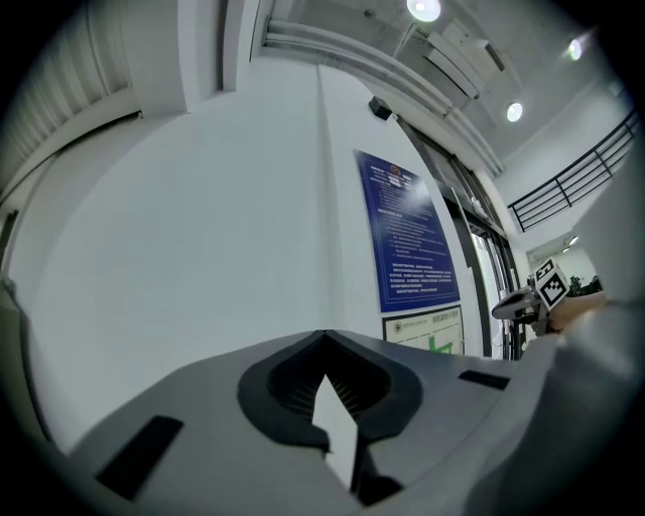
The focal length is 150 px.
Point 334,213 vs point 200,254, which is nearer the lens?
point 200,254
What depth does the camera see point 415,297 at (inches)?
11.2
I'd like the distance from the camera to point 251,258. [inches]
8.7
